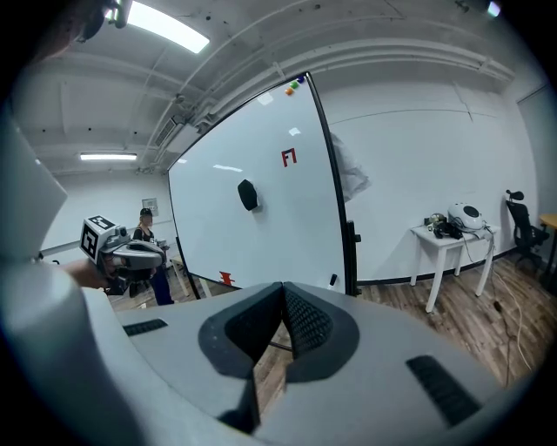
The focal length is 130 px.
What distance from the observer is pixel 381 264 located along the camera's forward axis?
1.399 meters

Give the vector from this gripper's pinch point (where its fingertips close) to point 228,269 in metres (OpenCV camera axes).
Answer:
(-0.283, 0.224, 0.576)

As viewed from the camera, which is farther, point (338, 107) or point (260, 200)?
point (338, 107)

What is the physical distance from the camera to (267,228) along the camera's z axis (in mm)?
520

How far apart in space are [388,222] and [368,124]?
1.229 meters

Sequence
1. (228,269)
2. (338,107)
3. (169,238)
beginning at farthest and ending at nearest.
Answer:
(169,238), (338,107), (228,269)

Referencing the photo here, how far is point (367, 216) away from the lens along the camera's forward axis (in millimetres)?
1402

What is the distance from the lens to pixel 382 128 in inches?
45.49

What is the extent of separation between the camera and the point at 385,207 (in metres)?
1.300

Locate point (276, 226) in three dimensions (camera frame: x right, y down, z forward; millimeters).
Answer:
(-15, 26, 501)

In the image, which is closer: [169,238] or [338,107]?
[338,107]

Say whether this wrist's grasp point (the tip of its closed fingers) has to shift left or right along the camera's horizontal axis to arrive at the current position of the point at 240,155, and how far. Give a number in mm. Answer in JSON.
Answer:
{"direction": "left", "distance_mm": 164}

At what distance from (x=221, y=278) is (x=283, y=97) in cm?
97.2

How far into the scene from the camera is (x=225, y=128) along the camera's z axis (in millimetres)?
540

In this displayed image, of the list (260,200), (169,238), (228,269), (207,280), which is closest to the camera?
(260,200)

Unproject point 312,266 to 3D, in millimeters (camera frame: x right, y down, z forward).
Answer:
(120, 168, 459)

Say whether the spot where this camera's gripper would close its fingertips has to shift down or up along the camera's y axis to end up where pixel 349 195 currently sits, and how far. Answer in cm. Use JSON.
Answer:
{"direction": "up", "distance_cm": 13.4}

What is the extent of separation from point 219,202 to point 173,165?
2.234 ft

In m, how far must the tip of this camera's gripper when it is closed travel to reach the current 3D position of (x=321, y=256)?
0.373

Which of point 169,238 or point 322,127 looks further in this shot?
point 169,238

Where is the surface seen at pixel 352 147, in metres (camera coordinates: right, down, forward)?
(0.873, -0.882, 1.364)

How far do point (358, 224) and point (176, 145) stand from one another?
11.651 ft

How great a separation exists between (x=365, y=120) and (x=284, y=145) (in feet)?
5.330

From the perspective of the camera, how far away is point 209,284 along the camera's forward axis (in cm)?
149.8

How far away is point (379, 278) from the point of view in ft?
4.678

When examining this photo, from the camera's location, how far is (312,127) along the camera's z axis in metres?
0.380

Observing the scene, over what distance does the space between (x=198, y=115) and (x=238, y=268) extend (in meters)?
2.570
